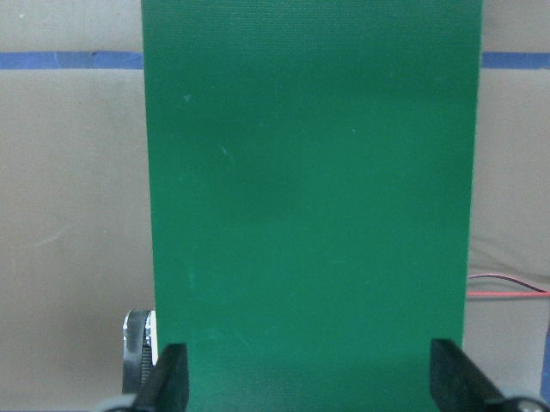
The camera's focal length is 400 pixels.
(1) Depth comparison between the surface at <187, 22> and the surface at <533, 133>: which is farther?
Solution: surface at <533, 133>
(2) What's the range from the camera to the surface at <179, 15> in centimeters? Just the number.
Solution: 17.1
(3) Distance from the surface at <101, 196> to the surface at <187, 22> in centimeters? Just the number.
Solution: 13.3
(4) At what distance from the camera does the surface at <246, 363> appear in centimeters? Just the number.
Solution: 19.5
